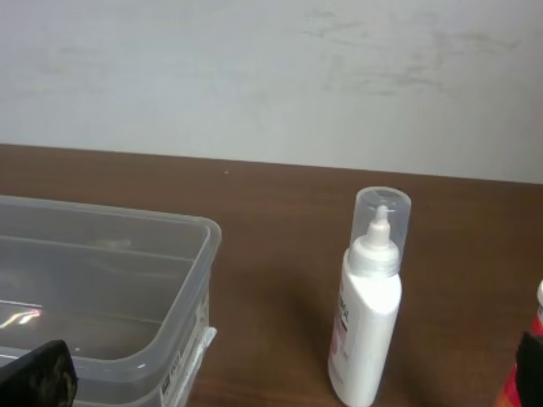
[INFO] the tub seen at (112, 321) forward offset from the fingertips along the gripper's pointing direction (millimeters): 196
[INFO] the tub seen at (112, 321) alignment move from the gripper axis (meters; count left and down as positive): (+0.13, +0.15)
